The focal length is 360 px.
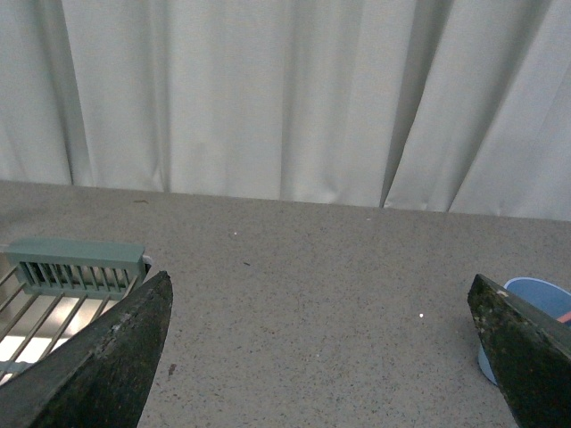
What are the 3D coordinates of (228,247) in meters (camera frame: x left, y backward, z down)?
(0.085, -0.542, 0.042)

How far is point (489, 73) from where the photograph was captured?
1.762 feet

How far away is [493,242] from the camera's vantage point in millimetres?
602

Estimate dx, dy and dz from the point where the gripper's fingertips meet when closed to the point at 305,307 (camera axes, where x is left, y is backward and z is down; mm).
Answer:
(-16, -350, 93)

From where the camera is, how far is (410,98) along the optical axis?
56.3cm

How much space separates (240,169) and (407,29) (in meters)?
0.337

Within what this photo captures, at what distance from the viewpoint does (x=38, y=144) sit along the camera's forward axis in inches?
24.33

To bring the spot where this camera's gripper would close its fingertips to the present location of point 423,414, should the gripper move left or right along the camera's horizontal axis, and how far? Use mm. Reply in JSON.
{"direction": "right", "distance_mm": 126}

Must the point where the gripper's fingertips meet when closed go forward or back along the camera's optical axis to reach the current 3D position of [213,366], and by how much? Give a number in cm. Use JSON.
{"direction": "forward", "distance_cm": 27.2}

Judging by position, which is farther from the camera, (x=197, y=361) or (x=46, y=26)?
(x=46, y=26)

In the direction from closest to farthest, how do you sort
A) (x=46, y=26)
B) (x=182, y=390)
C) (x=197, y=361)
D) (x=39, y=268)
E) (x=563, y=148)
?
(x=182, y=390)
(x=197, y=361)
(x=39, y=268)
(x=46, y=26)
(x=563, y=148)

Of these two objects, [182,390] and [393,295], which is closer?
[182,390]

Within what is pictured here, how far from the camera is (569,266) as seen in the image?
0.562 m

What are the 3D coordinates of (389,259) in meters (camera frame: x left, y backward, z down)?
(-0.160, -0.543, 0.060)

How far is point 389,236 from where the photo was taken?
0.592 m

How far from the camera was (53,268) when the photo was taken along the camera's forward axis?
0.470m

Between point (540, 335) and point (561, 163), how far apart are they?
27.11 inches

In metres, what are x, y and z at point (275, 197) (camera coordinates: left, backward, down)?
(0.018, -0.662, -0.041)

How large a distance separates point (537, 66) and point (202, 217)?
0.557m

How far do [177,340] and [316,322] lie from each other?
0.162 metres

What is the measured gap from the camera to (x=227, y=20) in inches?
19.80

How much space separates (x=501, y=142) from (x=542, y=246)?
19.3cm

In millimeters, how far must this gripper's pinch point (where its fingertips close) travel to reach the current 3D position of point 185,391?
309

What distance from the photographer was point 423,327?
43.7cm

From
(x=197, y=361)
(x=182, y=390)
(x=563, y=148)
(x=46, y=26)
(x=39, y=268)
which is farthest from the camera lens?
(x=563, y=148)

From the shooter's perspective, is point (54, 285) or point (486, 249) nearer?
point (54, 285)

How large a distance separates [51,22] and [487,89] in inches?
26.45
